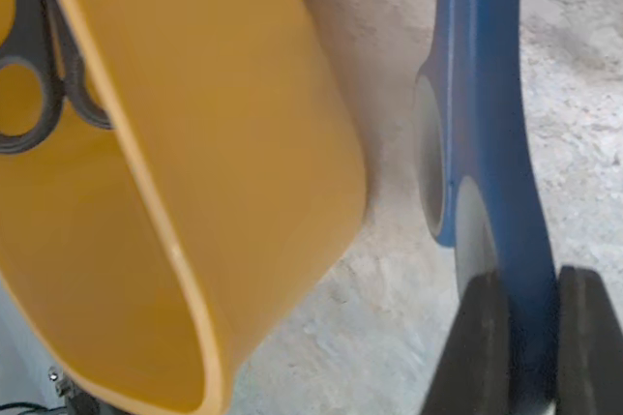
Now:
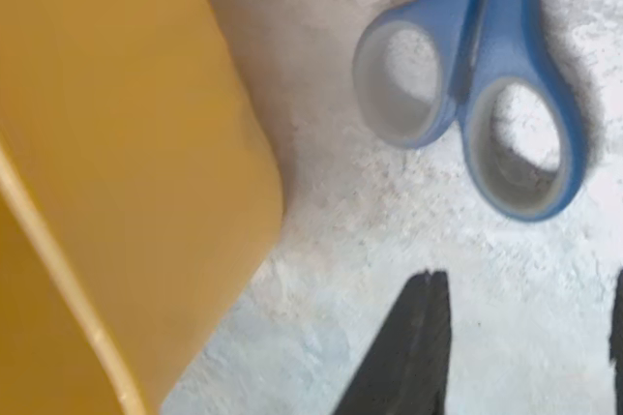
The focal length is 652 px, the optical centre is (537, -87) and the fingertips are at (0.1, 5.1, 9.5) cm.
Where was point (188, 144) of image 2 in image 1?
[293, 143]
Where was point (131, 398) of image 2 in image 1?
[213, 362]
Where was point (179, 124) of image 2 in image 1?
[285, 123]
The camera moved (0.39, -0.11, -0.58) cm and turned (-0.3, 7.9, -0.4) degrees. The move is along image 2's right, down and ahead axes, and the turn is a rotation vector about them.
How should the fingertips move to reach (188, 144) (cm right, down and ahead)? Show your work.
Match in image 1: (293, 143)
Lens distortion: small
With the camera's turn undone = (293, 143) rotated by (0.3, -7.9, 0.4) degrees = (183, 152)
Parallax in y = 152 - 144 = 8 px, too small to triangulate
Depth by eye ~ 16.7 cm
Right of the camera ~ -8.9 cm
Down from the camera ~ 5.5 cm
From the fingertips = (right, down, depth) - fingertips = (-8.9, 5.5, 16.7) - (0.1, 5.1, 9.5) = (-9.0, 0.4, 7.2) cm
Between the fingers? no
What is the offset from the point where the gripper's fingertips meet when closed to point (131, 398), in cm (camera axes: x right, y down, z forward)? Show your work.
Match in image 1: (213, 362)
Lens distortion: small, but non-square pixels can throw off triangulation
Depth by eye ~ 14.2 cm
Right of the camera ~ -8.9 cm
Down from the camera ~ 9.9 cm
From the fingertips = (right, down, depth) - fingertips = (-8.9, 9.9, 14.2) - (0.1, 5.1, 9.5) = (-9.0, 4.8, 4.7) cm
Between the fingers? no
